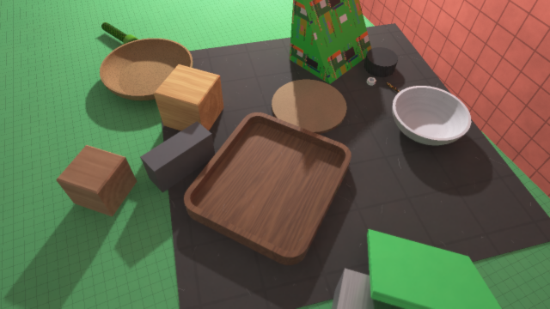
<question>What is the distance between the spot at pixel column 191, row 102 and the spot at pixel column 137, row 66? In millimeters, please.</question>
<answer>Around 154 millimetres</answer>
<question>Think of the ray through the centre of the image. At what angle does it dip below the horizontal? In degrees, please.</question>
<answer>Around 52°</answer>
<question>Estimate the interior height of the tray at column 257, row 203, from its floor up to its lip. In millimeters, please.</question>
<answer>Around 12 millimetres</answer>
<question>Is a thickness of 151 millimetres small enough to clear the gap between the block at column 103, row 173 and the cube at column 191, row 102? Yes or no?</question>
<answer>No</answer>
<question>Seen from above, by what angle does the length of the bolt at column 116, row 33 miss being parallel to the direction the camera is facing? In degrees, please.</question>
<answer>Around 52°</answer>
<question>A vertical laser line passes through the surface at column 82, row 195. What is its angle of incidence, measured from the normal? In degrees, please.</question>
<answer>Around 90°</answer>
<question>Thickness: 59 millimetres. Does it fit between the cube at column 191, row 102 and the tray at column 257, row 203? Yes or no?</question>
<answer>No</answer>
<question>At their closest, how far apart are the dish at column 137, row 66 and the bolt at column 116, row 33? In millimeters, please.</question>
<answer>Around 11 millimetres</answer>
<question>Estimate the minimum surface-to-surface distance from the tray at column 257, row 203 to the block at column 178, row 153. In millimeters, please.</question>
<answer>Around 7 millimetres</answer>
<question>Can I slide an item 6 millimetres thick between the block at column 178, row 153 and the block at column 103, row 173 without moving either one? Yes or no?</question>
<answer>Yes</answer>
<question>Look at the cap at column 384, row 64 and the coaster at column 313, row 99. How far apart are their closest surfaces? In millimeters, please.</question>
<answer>Around 59 millimetres</answer>
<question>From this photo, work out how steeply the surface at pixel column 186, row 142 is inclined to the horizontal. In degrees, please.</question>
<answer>Around 0°</answer>
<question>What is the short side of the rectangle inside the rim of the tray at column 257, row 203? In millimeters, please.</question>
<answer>Around 112 millimetres</answer>
